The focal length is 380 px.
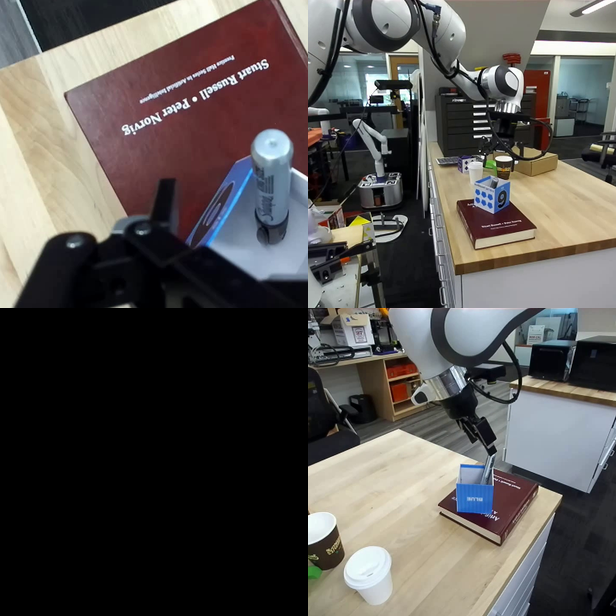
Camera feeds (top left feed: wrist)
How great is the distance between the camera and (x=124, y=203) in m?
0.307

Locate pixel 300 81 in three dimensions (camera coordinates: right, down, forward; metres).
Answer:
(0.122, -0.061, 0.308)

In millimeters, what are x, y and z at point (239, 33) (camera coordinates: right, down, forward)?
(72, -101, 315)

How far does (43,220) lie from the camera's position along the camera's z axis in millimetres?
345

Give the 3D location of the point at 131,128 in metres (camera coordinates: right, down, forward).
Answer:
(-0.017, -0.021, 0.311)

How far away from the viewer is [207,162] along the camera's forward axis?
0.306 metres

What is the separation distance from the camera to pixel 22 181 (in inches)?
13.70

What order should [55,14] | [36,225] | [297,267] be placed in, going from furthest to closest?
1. [55,14]
2. [36,225]
3. [297,267]

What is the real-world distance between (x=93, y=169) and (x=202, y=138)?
0.334ft

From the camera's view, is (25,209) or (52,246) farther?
(25,209)

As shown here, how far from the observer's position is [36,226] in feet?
1.130

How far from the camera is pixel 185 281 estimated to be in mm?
88

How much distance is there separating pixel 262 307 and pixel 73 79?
1.018 ft

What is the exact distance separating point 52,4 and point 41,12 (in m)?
0.044

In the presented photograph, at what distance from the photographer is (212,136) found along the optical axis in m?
0.308

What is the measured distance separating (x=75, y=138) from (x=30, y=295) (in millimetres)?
264

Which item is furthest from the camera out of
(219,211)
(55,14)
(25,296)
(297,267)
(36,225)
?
(55,14)

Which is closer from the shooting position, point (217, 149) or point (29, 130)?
point (217, 149)

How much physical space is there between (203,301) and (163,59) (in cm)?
25.7

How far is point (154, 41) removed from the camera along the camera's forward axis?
0.355 meters

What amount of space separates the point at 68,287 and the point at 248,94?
0.821 ft

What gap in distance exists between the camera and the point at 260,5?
1.034ft

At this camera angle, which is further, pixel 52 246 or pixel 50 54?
pixel 50 54
